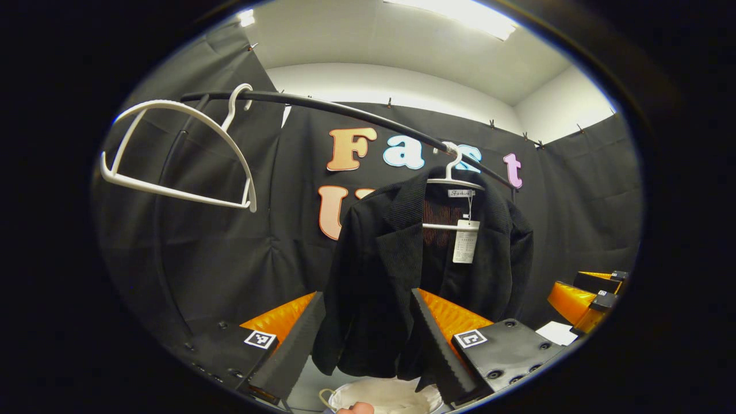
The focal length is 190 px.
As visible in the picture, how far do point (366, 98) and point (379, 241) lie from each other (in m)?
1.223

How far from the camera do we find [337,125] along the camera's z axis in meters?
0.998

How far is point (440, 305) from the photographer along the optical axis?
10.1cm

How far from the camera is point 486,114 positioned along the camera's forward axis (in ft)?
3.505

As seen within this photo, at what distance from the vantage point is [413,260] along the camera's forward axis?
276 mm

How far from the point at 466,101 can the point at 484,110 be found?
177 mm

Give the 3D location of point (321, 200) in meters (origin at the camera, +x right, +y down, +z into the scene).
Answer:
(-0.235, -0.052, 0.932)

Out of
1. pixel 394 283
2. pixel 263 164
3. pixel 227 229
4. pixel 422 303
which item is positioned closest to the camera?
pixel 422 303

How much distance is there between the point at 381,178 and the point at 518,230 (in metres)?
0.757

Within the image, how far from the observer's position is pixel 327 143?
97.9 cm

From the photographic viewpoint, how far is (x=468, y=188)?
0.317m

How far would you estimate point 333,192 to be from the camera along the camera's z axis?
0.932 meters

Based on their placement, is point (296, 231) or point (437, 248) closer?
point (437, 248)

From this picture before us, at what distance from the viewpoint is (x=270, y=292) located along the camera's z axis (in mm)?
775

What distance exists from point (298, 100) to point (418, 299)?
0.983 feet

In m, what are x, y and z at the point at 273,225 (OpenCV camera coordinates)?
(-0.488, 0.095, 0.881)

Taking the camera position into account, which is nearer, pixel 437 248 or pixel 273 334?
pixel 273 334

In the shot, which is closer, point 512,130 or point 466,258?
point 466,258

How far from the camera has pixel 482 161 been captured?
3.140 ft

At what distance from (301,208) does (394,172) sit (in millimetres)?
548

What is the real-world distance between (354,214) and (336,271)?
133mm

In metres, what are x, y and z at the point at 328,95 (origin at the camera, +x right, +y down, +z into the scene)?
(-0.275, -0.922, 1.063)

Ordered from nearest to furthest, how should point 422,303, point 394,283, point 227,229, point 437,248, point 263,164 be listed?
point 422,303 → point 394,283 → point 437,248 → point 227,229 → point 263,164
